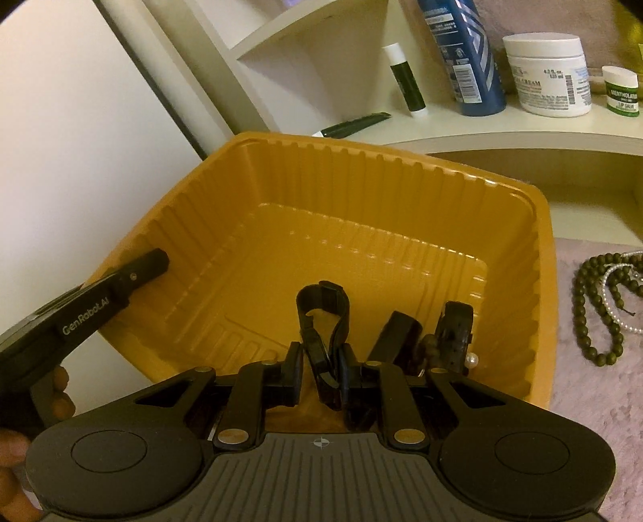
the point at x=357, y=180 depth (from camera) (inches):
8.8
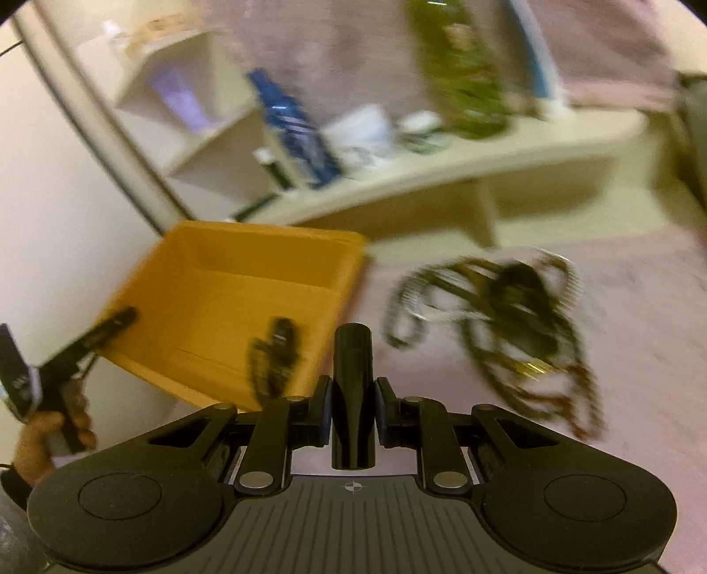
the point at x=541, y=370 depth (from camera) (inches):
7.4
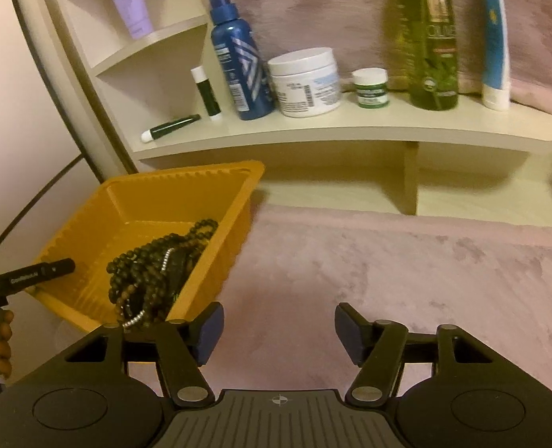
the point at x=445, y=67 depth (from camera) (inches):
7.4
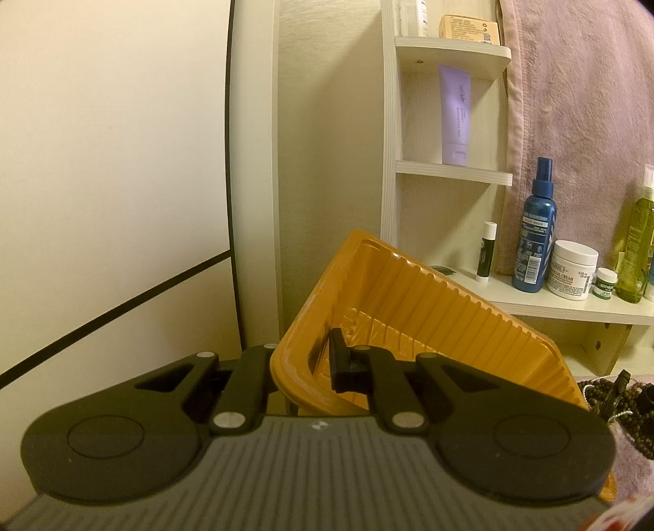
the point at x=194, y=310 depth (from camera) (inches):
13.1
